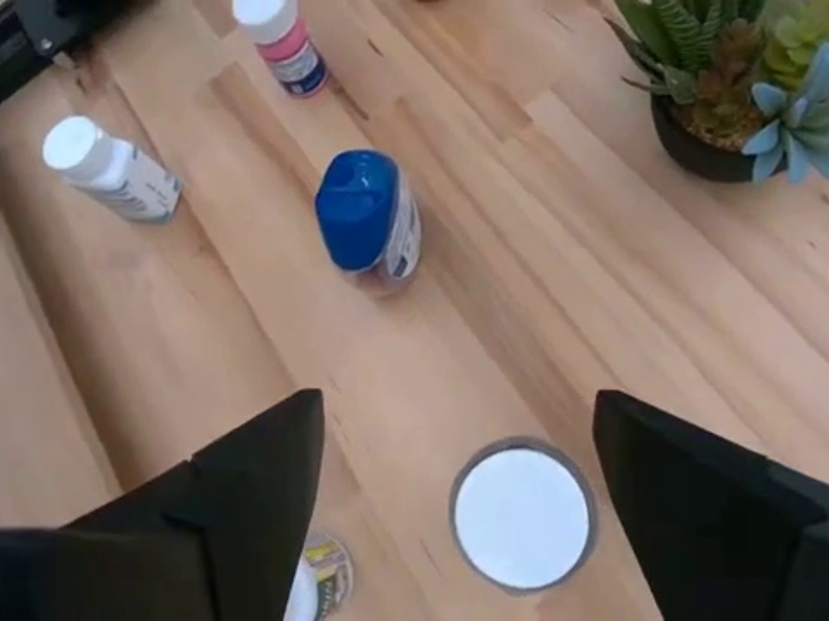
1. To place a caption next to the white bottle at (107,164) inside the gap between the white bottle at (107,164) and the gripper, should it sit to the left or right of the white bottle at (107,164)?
right
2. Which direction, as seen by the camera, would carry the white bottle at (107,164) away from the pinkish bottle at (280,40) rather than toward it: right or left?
left
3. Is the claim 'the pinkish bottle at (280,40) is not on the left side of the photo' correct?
no
